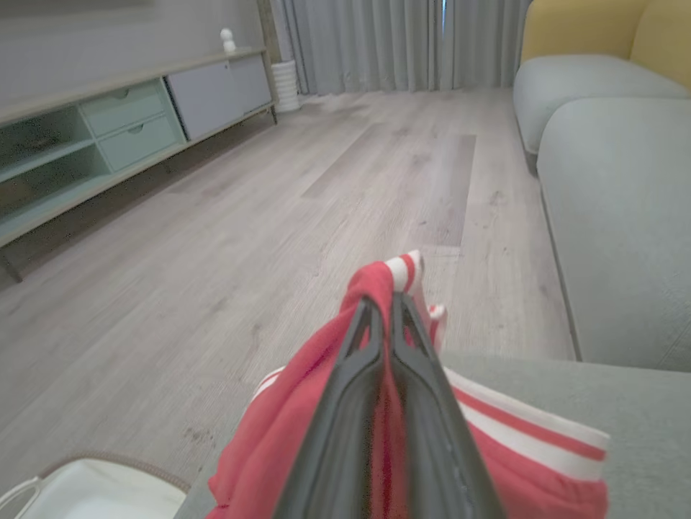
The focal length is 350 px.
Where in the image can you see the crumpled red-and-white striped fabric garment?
[263, 440]

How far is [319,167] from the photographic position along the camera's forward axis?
1.91m

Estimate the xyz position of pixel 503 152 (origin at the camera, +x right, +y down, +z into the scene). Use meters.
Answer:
(0.829, -0.564, 1.780)

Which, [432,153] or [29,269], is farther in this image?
[432,153]

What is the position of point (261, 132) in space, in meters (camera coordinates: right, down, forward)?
(-0.591, -0.909, 2.625)

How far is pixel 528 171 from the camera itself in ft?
5.15

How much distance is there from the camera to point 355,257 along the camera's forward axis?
1169mm

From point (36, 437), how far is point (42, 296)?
63.5 cm

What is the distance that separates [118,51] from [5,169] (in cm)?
100.7

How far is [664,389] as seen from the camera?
10.94 inches

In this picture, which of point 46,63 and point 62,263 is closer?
point 62,263

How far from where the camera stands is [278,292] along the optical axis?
3.557ft

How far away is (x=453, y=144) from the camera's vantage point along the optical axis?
6.406 ft

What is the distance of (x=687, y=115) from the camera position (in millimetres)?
852

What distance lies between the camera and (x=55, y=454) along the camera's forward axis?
2.459ft

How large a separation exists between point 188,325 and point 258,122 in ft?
7.27

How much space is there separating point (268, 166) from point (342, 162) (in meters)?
0.42

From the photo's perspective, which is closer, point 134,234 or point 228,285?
point 228,285
